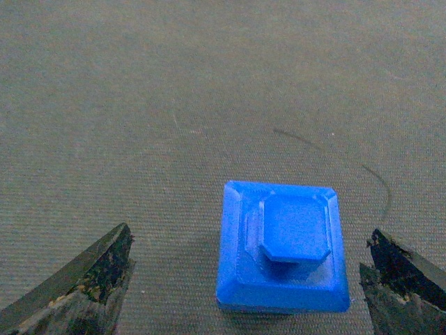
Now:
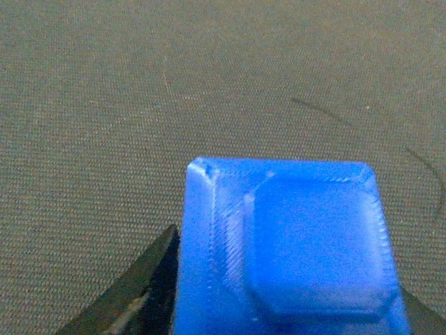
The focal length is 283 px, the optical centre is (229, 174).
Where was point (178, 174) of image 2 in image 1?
[189, 191]
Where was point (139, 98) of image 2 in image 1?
[154, 133]
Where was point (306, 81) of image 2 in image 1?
[284, 115]
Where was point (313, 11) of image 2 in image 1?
[289, 57]
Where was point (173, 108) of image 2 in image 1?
[182, 140]
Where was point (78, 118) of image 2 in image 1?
[108, 151]
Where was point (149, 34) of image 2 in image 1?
[159, 81]
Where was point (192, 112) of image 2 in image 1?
[197, 143]
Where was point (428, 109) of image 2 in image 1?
[380, 133]
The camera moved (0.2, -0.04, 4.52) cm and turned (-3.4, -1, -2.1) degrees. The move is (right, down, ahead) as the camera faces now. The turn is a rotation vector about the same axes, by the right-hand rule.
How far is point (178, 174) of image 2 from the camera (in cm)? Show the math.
Same point in image 1: (189, 191)
Lens distortion: small
With the camera's turn undone = (189, 191) rotated by (3.4, 1, 2.1) degrees = (194, 173)
Parallax in x = 194 - 178 = 16 px
Pixels from centre = 194 - 229 = -35 px
Depth = (focal length * move right - pixels from centre * move ahead) / parallax = (283 * 0.2 - (-35) * 4.52) / 16 = (56.6 - (-158.2)) / 16 = 214.8 / 16 = 13.4 cm
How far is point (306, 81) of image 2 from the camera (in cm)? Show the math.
Same point in image 1: (284, 115)
Lens distortion: small
With the camera's turn undone = (284, 115) rotated by (3.4, 1, 2.1) degrees = (292, 99)
Parallax in y = 99 - 81 = 18 px
Pixels from centre = 99 - 174 = -75 px
Depth = (focal length * move down - pixels from centre * move ahead) / parallax = (283 * (-0.04) - (-75) * 4.52) / 18 = (-11.32 - (-339)) / 18 = 327.68 / 18 = 18.2 cm
